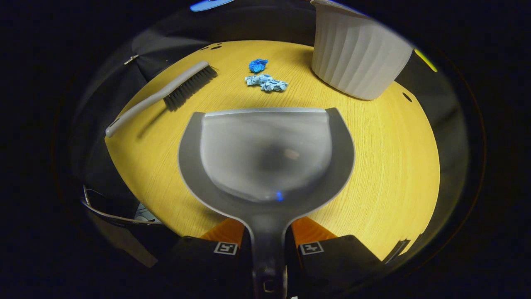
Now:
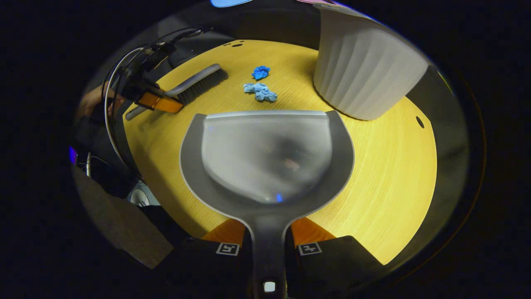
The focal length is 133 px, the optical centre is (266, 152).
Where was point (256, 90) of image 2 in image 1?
[261, 81]
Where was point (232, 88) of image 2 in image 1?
[230, 84]
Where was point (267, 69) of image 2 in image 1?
[264, 62]
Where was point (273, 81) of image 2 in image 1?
[273, 73]
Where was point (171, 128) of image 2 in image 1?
[166, 137]
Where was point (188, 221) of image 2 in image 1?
hidden
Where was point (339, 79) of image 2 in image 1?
[346, 65]
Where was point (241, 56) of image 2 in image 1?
[226, 55]
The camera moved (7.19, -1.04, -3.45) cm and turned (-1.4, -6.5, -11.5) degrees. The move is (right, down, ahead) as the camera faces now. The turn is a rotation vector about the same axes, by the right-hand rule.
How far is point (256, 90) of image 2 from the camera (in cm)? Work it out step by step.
In image 1: (261, 81)
Lens distortion: too large to triangulate
Estimated depth ≈ 26.7 cm
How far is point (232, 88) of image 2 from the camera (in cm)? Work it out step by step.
In image 1: (230, 84)
Lens distortion: too large to triangulate
Estimated depth ≈ 29.5 cm
